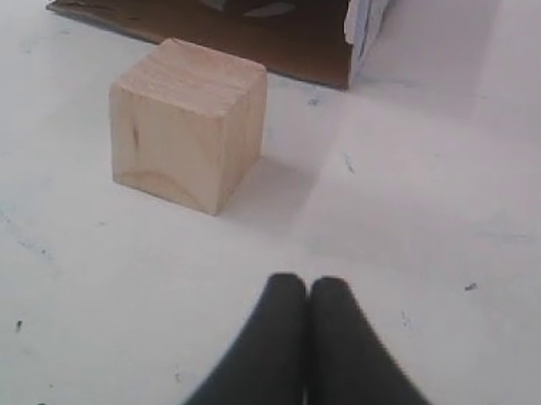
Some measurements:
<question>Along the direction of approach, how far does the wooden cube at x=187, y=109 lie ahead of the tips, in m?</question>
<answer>About 0.213 m.</answer>
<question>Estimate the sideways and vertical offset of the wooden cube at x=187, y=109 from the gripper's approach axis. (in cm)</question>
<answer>Left by 5.3 cm, then down by 2.8 cm.</answer>
